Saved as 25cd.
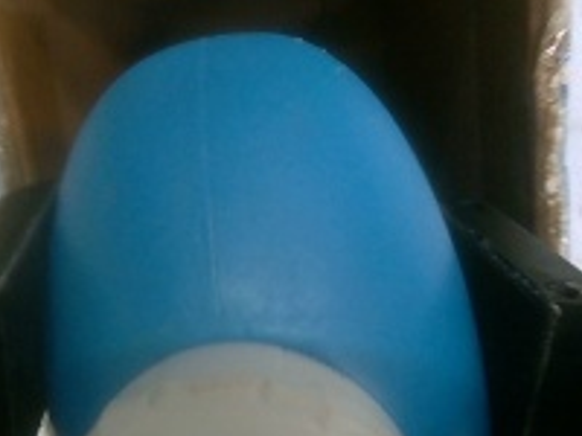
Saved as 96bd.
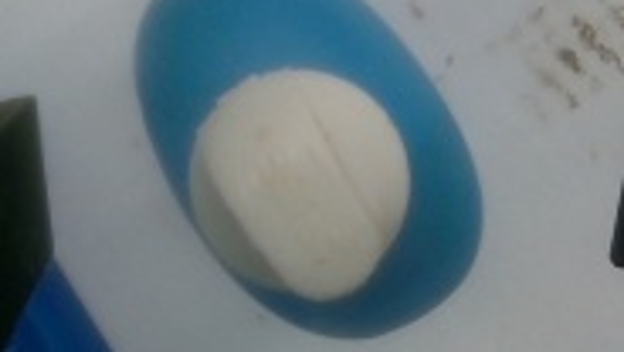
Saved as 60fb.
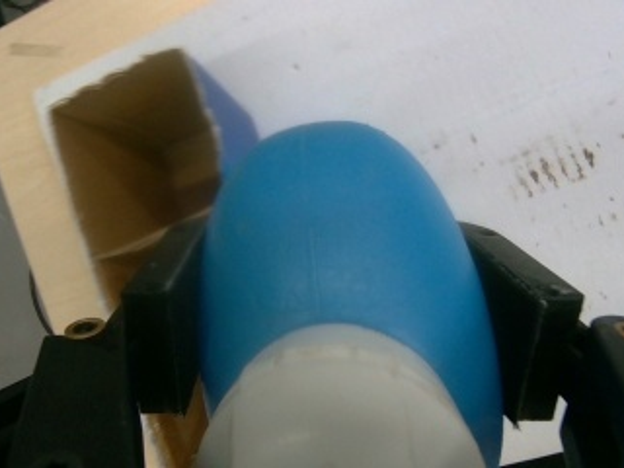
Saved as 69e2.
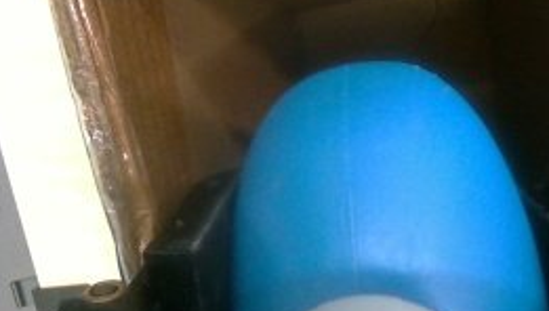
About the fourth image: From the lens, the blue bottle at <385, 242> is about 0.069 metres away.
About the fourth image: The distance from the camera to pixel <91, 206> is 0.299 metres.
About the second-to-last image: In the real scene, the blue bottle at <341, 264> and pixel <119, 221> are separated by 0.269 metres, point to point.
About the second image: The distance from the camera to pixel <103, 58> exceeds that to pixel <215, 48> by 0.174 metres.
